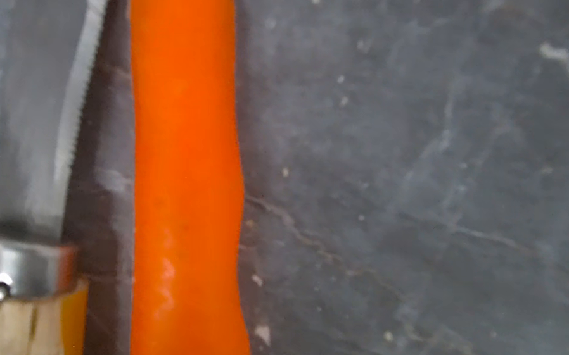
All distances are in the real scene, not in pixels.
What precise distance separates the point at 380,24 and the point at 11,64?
6.3 centimetres

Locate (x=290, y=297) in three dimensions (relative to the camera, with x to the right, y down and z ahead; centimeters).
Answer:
(0.1, 2.3, 8.5)

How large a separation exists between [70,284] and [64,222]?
0.014 metres

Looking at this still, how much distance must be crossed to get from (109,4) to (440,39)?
2.23 inches

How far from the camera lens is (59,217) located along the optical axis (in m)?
0.069

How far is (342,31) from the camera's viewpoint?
8.0cm

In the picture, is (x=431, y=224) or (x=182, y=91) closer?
(x=182, y=91)

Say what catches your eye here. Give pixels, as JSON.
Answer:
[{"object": "orange sickle handle", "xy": [185, 249]}]

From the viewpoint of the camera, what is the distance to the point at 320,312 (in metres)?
0.087

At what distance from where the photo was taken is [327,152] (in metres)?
0.082

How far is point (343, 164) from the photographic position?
0.083 m

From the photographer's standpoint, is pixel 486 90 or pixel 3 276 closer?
pixel 3 276

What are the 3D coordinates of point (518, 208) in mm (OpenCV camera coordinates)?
(42, 6, 90)

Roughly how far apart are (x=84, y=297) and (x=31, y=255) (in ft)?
0.045

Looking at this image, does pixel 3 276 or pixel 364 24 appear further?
pixel 364 24

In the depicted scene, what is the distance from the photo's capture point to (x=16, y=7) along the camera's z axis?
0.226 feet

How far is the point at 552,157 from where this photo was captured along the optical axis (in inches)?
3.50

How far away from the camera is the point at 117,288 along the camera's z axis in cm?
7.9
